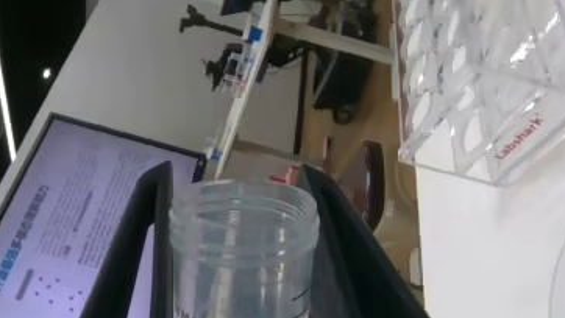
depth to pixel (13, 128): 501.1 cm
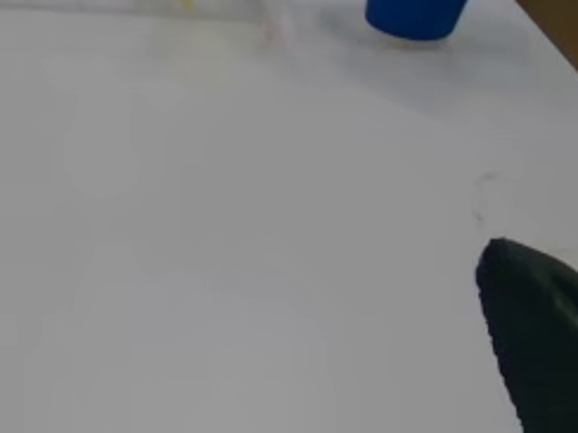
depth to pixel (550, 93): 52.1 cm
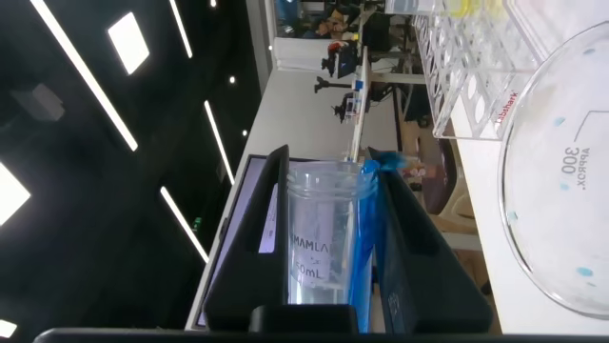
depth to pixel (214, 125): 550.3 cm
